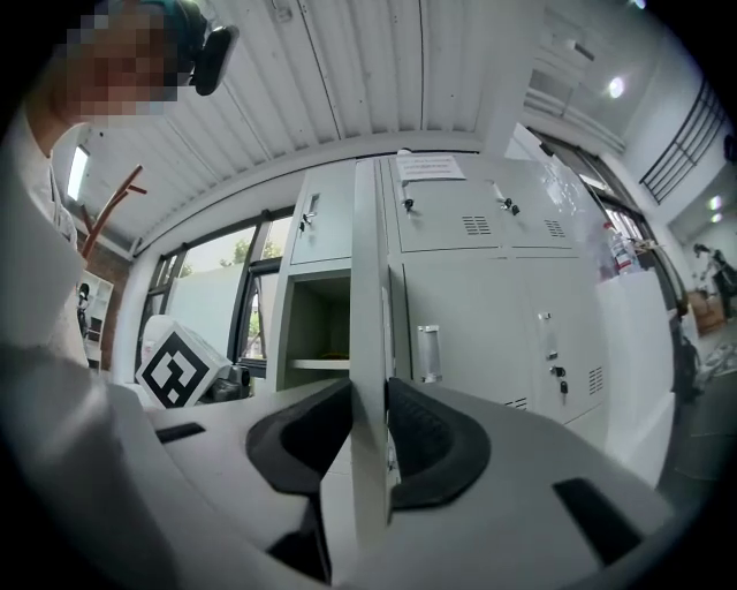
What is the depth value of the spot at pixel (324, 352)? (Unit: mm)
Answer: 662 mm
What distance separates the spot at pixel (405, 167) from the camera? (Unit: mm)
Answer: 508 mm
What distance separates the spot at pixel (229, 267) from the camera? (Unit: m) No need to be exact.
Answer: 1.48 m
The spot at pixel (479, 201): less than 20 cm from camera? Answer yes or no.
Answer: no
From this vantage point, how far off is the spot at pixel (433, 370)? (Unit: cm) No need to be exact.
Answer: 30 cm
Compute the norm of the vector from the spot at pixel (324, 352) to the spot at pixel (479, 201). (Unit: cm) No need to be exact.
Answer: 75 cm
